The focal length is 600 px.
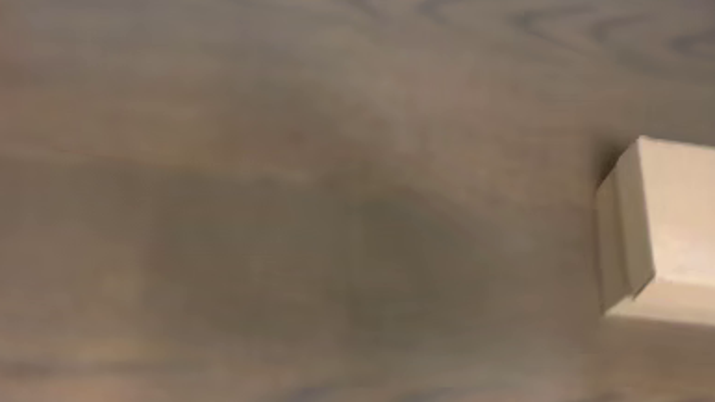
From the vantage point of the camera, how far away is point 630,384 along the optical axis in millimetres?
507

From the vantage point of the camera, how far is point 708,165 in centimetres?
49.7

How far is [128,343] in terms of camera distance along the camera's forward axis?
51.5 cm

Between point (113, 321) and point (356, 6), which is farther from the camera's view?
point (356, 6)

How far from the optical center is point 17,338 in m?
0.52

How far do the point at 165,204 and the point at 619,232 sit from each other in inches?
16.51

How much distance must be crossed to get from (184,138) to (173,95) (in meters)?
0.06

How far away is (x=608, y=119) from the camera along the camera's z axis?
648mm

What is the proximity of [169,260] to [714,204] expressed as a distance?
0.47m

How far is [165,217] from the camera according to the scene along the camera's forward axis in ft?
1.89

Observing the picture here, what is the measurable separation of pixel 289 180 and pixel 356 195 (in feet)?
0.22

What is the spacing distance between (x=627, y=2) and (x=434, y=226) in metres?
0.41

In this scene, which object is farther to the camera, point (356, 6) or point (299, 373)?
point (356, 6)

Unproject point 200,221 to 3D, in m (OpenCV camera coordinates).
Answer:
(-0.144, 0.020, 0.574)

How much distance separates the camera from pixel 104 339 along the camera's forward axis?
0.52 m

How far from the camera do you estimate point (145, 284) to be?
1.778ft

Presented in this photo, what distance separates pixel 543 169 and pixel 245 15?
37.1cm

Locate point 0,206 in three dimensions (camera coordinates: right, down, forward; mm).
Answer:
(-323, 6, 576)

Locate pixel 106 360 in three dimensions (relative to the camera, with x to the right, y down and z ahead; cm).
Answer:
(-20.7, 13.3, 50.8)

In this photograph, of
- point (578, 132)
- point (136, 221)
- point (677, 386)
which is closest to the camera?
point (677, 386)

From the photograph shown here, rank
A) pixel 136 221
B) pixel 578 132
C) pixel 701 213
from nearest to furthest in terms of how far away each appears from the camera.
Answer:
pixel 701 213
pixel 136 221
pixel 578 132

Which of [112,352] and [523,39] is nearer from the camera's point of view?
[112,352]

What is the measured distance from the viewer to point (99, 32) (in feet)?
2.23
